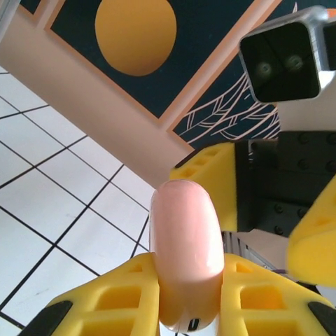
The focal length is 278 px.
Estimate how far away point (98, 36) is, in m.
0.601
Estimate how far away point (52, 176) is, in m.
0.434
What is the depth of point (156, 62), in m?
0.609
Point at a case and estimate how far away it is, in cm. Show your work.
Pixel: (185, 251)
Endpoints: (154, 259), (224, 250)
Size in the image = √((224 - 154)² + (259 - 250)²) = 71 px
Physical size ≈ 2.0 cm
Distance from the camera = focal length × physical size / size in the image = 278 × 2.0 / 71 = 7.8 cm
